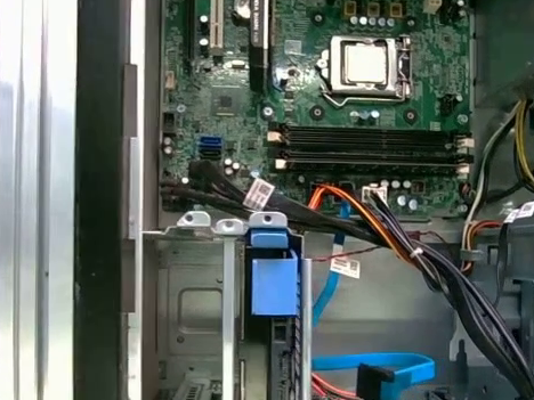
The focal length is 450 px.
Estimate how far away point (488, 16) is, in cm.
35.4
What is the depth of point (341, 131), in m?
0.349
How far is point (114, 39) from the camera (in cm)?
18.9
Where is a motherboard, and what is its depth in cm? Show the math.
Pixel: (307, 79)
Edge pixels: (162, 95), (470, 95)
Size in the image = 470 - 162 = 308 px
Actual size: about 24.5 cm
Depth = focal length * actual size / size in the image = 450 * 24.5 / 308 = 35.8 cm
